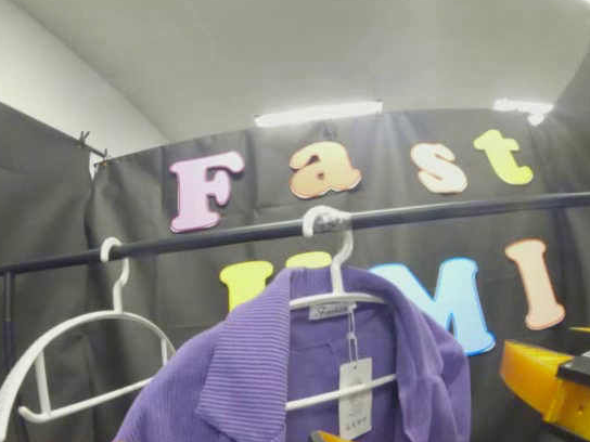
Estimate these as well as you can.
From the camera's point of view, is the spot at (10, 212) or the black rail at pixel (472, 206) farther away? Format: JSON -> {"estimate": "spot at (10, 212)"}
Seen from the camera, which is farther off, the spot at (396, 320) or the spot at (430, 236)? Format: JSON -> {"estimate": "spot at (430, 236)"}
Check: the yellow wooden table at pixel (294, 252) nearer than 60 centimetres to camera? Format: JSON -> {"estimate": null}
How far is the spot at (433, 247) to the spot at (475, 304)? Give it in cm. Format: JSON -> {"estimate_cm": 23.1}
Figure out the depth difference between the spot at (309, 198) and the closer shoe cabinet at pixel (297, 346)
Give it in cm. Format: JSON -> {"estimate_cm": null}
